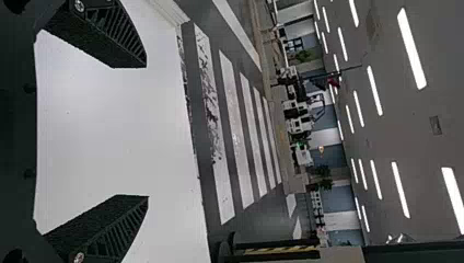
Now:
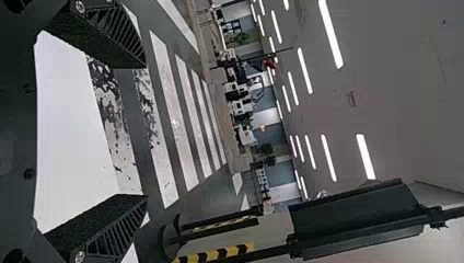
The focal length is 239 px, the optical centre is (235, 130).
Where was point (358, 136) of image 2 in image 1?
[444, 169]
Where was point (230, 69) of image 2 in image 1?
[290, 87]
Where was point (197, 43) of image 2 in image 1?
[260, 61]
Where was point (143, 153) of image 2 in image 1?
[206, 168]
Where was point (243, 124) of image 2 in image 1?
[301, 143]
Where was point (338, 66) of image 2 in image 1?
[420, 87]
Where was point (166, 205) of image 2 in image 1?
[223, 221]
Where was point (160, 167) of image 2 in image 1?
[220, 182]
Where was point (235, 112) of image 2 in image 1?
[293, 130]
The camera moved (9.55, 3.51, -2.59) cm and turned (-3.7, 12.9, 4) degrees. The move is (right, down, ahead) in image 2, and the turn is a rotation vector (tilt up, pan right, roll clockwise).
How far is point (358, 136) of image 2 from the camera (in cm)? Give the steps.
Same point in image 1: (444, 169)
Lens distortion: small
Corrected for the turn = (444, 169) rotated by (3.7, -12.9, -4) degrees = (364, 138)
Parallax in x = 364 - 358 = 6 px, too small to triangulate
Depth ≈ 394.8 cm
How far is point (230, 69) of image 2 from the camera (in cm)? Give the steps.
Same point in image 1: (290, 87)
Lens distortion: small
Corrected for the turn = (290, 87) rotated by (3.7, -12.9, -4) degrees = (232, 70)
Parallax in x = 232 - 230 = 2 px, too small to triangulate
Depth ≈ 921.2 cm
